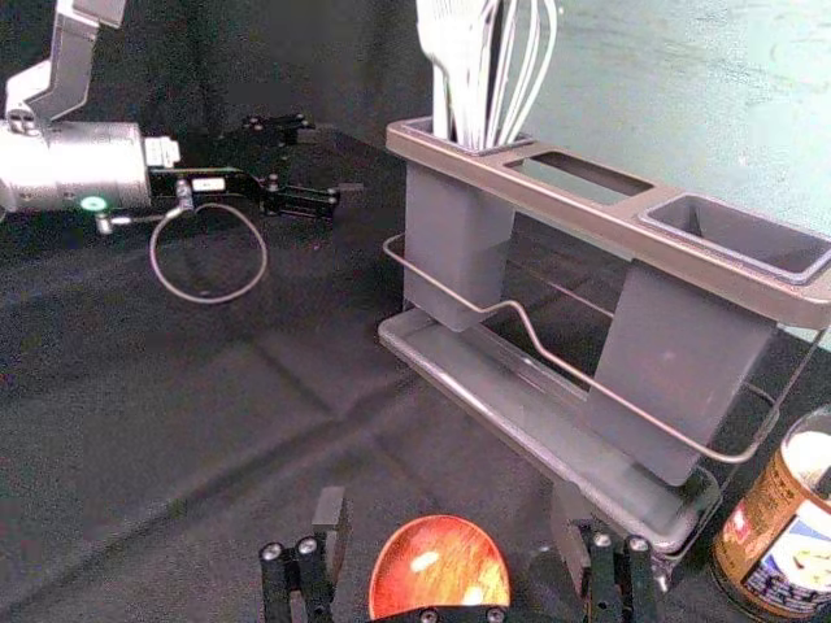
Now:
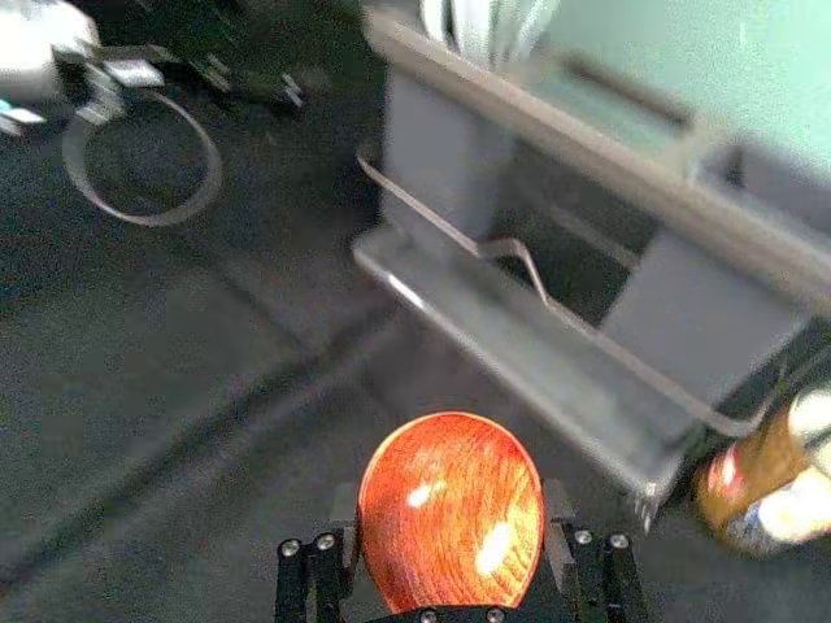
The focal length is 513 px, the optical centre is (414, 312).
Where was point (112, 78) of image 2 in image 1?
[186, 184]
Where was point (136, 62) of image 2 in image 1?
[209, 176]
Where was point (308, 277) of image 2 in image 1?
[338, 353]
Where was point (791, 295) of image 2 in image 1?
[742, 302]
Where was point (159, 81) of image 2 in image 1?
[222, 187]
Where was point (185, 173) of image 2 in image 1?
[241, 272]
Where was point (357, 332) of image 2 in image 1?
[379, 399]
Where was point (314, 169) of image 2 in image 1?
[351, 269]
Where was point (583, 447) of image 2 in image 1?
[597, 504]
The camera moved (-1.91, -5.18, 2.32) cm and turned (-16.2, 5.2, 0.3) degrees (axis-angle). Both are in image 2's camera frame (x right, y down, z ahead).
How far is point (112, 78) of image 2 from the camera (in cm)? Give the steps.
Same point in image 1: (186, 184)
Lens distortion: small
Corrected for the turn = (186, 184) rotated by (16.2, -5.2, -0.3) degrees = (93, 3)
Parallax in y = 3 - 78 = -75 px
Pixels from centre = 3 - 312 = -309 px
Depth = (focal length × move down - pixels from centre × move ahead) / parallax = (513 × (-5.18) - (-309) × 2.32) / (-75) = (-2657.34 - (-716.88)) / (-75) = -1940.46 / (-75) = 25.9 cm
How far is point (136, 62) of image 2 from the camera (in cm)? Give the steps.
Same point in image 1: (209, 176)
Lens distortion: small
Corrected for the turn = (209, 176) rotated by (16.2, -5.2, -0.3) degrees = (120, -7)
Parallax in y = -7 - 62 = -69 px
Pixels from centre = -7 - 312 = -319 px
Depth = (focal length × move down - pixels from centre × move ahead) / parallax = (513 × (-5.18) - (-319) × 2.32) / (-69) = (-2657.34 - (-740.08)) / (-69) = -1917.26 / (-69) = 27.8 cm
